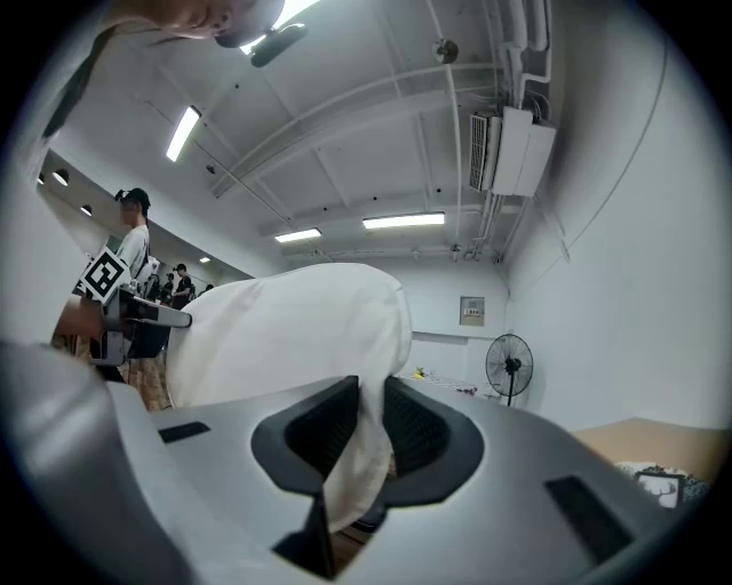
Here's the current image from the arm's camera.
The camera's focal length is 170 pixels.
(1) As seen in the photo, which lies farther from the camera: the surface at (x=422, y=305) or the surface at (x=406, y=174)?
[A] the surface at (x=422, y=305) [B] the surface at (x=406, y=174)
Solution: [A]
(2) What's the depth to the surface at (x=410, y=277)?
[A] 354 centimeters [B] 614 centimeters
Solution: [A]
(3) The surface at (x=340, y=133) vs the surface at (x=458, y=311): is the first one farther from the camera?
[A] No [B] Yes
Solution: [A]
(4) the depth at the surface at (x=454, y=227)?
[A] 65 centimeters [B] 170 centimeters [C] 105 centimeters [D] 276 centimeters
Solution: [D]
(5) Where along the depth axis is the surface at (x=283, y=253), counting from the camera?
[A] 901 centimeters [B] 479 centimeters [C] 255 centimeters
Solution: [B]
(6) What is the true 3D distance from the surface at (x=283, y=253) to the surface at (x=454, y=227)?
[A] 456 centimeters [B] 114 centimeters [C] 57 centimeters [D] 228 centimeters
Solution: [A]
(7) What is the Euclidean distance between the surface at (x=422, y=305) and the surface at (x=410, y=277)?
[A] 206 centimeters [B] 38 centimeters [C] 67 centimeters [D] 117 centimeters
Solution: [C]
